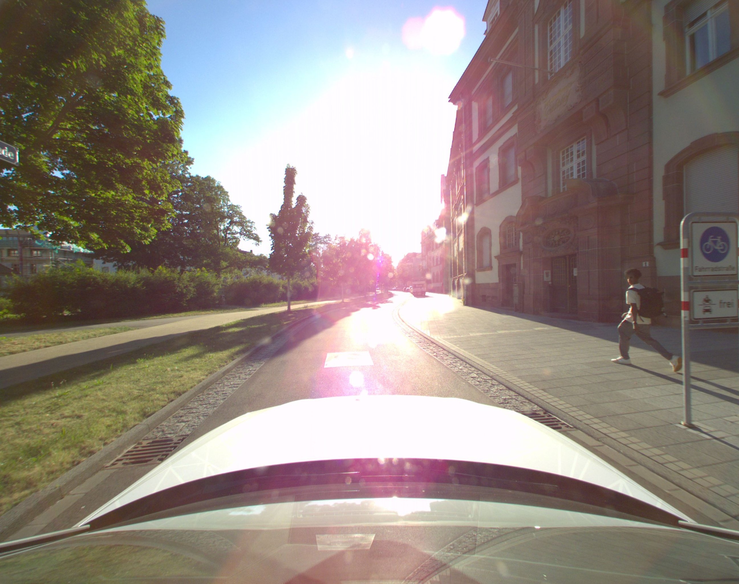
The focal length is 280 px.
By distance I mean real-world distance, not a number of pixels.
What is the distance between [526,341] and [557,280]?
631cm

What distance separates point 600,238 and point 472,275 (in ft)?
31.7

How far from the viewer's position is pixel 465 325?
10.1m

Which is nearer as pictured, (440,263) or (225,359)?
(225,359)

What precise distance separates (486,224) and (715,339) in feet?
40.7

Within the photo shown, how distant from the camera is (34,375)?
4679 millimetres

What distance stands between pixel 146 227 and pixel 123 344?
15.8 feet

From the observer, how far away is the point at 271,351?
7.07 meters

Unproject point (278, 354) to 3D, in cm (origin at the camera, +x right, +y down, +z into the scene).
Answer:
(-233, 152, 669)

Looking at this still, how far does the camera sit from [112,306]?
531 inches

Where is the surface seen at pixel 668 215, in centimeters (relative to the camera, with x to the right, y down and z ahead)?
(847, -213, 797)

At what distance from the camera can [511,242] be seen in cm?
1524

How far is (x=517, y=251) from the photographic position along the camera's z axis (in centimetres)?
1415

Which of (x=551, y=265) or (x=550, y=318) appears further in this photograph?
(x=551, y=265)

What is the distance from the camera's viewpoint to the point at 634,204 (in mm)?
8790

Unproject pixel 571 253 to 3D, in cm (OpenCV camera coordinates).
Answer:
(780, -145, 1099)

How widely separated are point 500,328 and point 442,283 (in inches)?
2085

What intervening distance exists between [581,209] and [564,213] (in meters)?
0.71

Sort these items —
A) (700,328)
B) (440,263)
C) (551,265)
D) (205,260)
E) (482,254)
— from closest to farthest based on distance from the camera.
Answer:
1. (700,328)
2. (551,265)
3. (482,254)
4. (205,260)
5. (440,263)

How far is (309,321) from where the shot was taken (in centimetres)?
1318

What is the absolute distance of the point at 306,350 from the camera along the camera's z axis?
22.7ft

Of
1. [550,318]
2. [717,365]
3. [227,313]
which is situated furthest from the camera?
[227,313]

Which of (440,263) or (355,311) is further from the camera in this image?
(440,263)
